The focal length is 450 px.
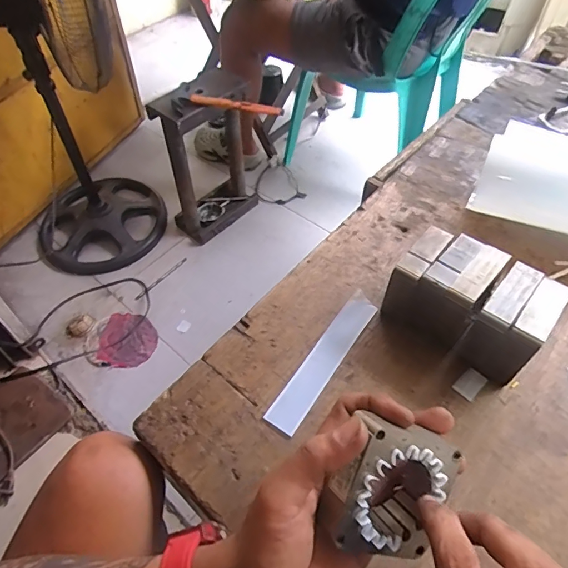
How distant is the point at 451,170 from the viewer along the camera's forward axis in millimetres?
608

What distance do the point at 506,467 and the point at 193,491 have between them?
0.829ft

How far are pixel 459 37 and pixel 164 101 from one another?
2.573 ft

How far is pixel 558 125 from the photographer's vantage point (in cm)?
66.6

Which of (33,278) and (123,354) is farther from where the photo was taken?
(33,278)

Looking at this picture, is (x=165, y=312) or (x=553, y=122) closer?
(x=553, y=122)

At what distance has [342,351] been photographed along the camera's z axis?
1.473 feet

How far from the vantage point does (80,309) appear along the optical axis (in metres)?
1.266

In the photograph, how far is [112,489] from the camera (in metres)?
0.374

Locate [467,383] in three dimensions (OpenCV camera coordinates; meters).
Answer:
(0.161, 0.088, 0.432)

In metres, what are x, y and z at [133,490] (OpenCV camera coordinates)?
(-0.130, 0.175, 0.379)

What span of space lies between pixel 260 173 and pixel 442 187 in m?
1.096

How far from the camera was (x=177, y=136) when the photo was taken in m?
1.112

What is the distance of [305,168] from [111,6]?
839 millimetres

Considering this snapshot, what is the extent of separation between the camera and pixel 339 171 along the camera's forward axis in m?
1.582

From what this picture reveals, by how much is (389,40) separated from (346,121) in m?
0.712

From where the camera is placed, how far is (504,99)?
715 mm

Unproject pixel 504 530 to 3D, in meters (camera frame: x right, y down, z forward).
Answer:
(0.112, 0.127, 0.258)

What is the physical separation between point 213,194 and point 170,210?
0.157m

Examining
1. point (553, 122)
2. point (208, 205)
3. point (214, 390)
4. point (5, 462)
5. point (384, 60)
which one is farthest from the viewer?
point (208, 205)

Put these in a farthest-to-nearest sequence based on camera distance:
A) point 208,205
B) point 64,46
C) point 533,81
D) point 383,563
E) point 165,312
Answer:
point 208,205, point 165,312, point 64,46, point 533,81, point 383,563

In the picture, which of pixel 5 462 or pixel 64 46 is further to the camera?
pixel 64 46

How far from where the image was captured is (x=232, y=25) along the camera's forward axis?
119.5 centimetres
